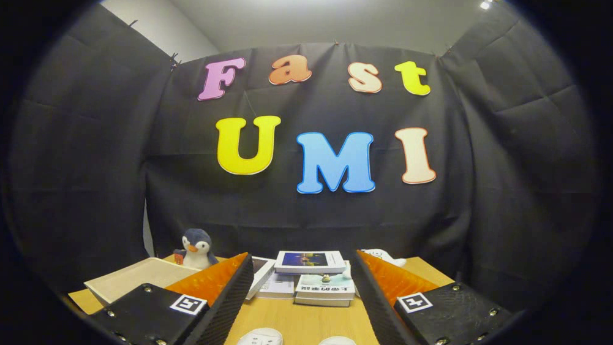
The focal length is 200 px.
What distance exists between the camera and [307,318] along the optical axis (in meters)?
0.400

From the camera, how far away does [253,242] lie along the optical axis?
900 millimetres

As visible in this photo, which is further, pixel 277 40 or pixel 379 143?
pixel 277 40

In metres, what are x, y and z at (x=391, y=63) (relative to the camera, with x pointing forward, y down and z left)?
(0.966, -0.757, -0.515)

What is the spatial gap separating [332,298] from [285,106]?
949 mm

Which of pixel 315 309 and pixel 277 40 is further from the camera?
pixel 277 40

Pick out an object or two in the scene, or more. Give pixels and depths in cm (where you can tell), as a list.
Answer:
- penguin plush [196, 248]: 54.9 cm
- flat cream box [132, 279]
- wooden table [304, 322]: 38.0 cm

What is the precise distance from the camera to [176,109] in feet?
3.285

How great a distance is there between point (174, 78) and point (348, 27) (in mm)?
1770

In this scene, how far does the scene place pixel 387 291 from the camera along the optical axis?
0.270 ft

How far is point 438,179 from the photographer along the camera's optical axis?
843mm

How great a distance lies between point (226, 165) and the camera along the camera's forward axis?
948mm

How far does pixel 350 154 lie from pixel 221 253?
0.865m

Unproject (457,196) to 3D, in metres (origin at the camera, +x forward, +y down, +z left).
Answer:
(0.793, 0.132, -0.759)

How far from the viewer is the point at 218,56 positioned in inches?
40.72

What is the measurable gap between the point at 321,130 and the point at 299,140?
122 mm

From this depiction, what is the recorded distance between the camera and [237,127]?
0.966 m

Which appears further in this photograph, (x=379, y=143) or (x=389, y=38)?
(x=389, y=38)
